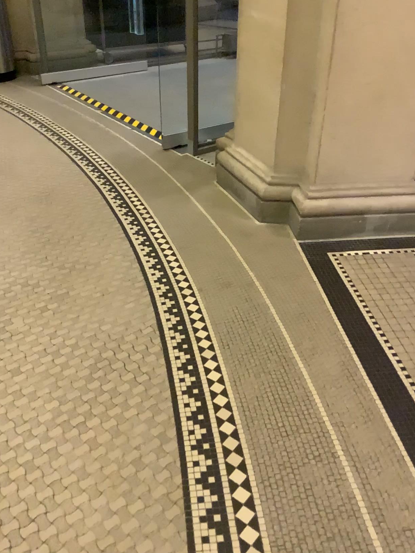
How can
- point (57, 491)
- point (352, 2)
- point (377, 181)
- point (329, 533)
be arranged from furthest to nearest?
point (377, 181) > point (352, 2) > point (57, 491) > point (329, 533)

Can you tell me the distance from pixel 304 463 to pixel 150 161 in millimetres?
2684

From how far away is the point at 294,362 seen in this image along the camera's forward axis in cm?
207

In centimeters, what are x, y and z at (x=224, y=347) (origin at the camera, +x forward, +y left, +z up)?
(215, -7, -28)

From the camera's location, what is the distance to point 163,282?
254cm

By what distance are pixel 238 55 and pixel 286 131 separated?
1.77 feet

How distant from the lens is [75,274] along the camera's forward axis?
8.49 ft

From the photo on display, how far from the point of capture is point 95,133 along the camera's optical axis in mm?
4338

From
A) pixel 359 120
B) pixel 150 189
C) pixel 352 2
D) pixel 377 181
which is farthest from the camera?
pixel 150 189

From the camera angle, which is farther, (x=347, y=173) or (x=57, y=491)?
(x=347, y=173)

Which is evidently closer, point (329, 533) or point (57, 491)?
point (329, 533)

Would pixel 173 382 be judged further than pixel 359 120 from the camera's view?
No

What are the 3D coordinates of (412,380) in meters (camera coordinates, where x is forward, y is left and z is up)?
(1.99, -0.76, -0.39)

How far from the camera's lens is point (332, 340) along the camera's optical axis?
2.19m

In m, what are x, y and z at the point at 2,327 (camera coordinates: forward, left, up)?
(2.24, 0.85, -0.21)

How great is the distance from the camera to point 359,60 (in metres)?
2.49

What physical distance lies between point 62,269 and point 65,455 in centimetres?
113

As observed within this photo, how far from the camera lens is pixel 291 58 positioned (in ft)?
8.75

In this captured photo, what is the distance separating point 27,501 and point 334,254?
1.87m

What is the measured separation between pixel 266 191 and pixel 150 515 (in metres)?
1.98

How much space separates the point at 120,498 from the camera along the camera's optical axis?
1.58 metres

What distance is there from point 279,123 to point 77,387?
1762 mm

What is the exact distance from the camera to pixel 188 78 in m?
3.72
